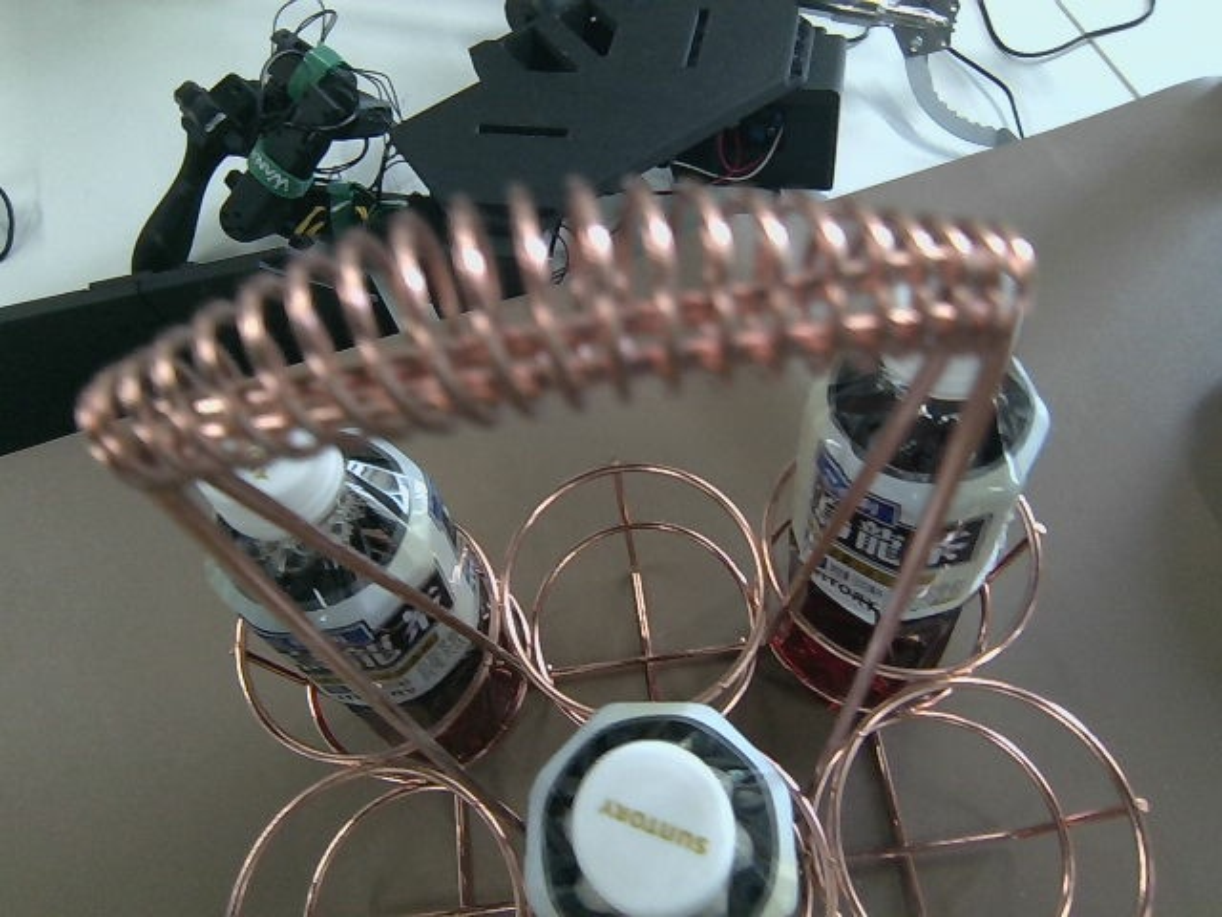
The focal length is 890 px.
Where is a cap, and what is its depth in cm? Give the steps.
Pixel: (655, 826)
Endpoints: (571, 829), (734, 829)
Apparent span = 734 − 571 = 163 px
Actual span ≈ 3.0 cm
Distance = focal length × actual span ÷ apparent span = 890 × 3.0 ÷ 163 = 16.4 cm
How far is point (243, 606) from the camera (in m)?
0.232
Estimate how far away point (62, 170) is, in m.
0.698
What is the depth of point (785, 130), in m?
0.576
